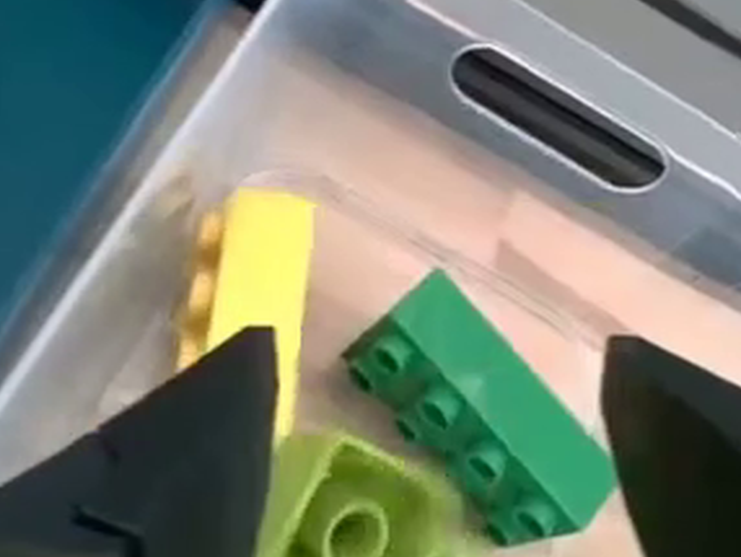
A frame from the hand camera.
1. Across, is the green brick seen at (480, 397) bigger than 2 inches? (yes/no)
No
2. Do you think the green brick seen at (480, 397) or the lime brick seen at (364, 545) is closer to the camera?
The lime brick
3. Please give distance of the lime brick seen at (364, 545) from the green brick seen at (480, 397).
Roughly 2 inches
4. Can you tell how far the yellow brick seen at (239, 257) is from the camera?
Roughly 7 inches
